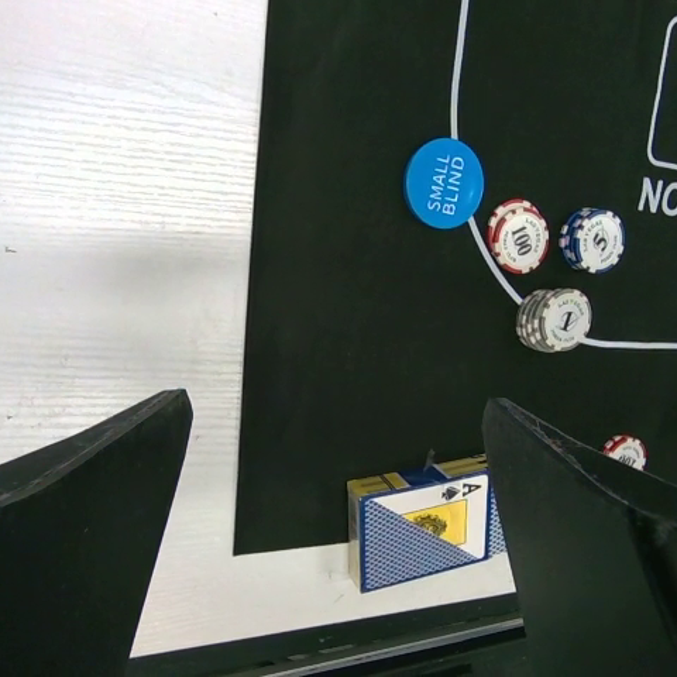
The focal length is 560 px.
Input: What lateral offset separates the blue small-blind disc from the gripper's fingertips? Use centimeters.
Output: right by 5.4
Input: With 8 cm more along my pointing direction, would I still be short of the blue small-blind disc? True or false?
Output: True
